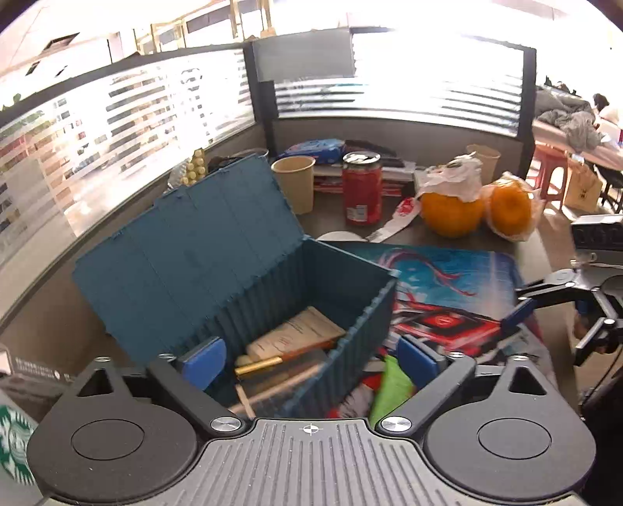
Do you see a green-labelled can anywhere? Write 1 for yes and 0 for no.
0

Depth reading at the tan booklet? Report lengths in mm. Just the number.
298

need distance the paper cup at (294,183) to pixel (430,286)
Report lengths in mm. Just the number.
285

what is distance of the blue container-style box at (342,280) to the camera
Report lengths in mm. Just the number.
304

